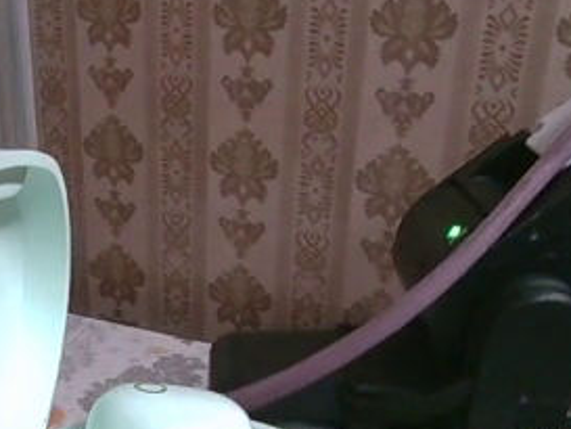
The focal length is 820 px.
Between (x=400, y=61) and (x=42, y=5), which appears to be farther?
(x=42, y=5)

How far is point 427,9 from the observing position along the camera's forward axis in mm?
694

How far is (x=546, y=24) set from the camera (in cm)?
67.2

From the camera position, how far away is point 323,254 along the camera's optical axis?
0.78m

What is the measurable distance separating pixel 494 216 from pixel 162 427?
7.80 inches

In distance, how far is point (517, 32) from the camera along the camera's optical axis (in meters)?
0.68

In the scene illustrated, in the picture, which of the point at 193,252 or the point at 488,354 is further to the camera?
the point at 193,252

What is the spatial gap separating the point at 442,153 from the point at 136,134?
0.29 meters

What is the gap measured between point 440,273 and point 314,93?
1.600ft

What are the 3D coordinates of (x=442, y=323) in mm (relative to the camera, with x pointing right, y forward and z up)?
(52, 281, -37)

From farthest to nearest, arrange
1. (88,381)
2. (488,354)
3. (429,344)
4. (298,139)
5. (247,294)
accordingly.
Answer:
(247,294), (298,139), (88,381), (429,344), (488,354)

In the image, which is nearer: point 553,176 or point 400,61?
point 553,176

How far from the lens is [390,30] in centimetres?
70.8

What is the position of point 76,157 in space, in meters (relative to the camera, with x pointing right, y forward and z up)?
(-0.218, 0.842, 0.059)

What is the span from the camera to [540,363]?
0.891ft

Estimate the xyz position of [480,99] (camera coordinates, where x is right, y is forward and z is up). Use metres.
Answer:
(0.153, 0.701, 0.090)

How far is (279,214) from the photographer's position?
786mm

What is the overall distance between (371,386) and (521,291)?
0.199ft

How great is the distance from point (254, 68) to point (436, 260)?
0.49 m

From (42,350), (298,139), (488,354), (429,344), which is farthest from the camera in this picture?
(298,139)

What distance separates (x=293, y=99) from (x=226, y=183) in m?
0.10

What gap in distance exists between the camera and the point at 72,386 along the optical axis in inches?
26.98

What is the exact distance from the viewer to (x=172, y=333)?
0.87m
